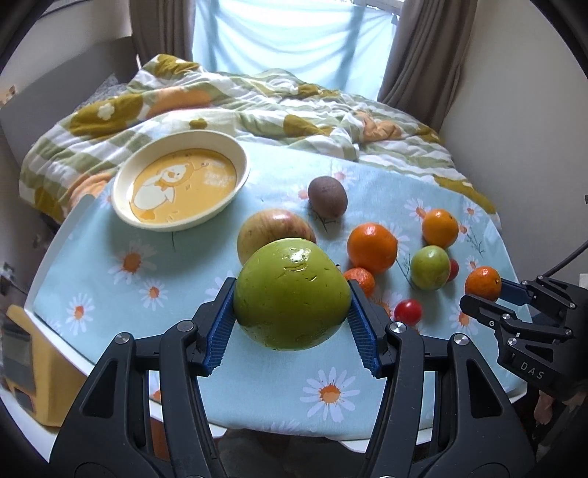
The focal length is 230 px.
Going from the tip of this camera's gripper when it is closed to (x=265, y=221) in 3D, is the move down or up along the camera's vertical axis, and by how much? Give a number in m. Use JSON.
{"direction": "up", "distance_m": 0.038}

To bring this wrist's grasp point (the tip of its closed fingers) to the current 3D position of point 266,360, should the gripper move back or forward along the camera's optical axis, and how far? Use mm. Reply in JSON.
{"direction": "forward", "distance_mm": 48}

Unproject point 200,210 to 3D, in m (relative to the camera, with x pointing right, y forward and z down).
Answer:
(-0.113, 0.264, -0.017)

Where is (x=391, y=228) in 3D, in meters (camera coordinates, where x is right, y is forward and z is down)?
(0.139, 0.298, 0.005)

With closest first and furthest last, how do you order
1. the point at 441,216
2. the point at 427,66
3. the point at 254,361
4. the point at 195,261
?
the point at 254,361 < the point at 195,261 < the point at 441,216 < the point at 427,66

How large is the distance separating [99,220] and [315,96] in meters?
1.063

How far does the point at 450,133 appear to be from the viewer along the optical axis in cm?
102.3

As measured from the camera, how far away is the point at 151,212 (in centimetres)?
25.2

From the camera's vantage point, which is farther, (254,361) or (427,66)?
(427,66)

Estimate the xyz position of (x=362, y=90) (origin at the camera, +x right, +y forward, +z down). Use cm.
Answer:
(48.0, 131.3, -92.5)

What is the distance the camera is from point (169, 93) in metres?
0.684

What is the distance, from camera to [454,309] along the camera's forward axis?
0.742ft

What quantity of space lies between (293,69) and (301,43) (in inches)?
7.99

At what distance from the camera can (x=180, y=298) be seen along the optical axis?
202mm

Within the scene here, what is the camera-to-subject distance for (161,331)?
6.94 inches

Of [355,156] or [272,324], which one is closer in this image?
[272,324]

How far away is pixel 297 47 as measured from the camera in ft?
3.716

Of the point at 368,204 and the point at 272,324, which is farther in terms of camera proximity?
the point at 368,204

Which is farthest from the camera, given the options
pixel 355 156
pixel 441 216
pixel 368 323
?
pixel 355 156

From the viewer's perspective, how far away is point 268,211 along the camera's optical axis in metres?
0.198

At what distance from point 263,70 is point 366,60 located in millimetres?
697

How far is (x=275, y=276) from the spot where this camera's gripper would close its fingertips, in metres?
0.047

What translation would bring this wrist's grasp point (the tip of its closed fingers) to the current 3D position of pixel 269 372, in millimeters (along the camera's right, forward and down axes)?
(-20, 41, 98)

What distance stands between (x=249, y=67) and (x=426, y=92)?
117.5 centimetres

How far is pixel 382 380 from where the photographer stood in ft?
0.566

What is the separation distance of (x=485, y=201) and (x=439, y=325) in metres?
0.537

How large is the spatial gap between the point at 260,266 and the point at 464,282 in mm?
316
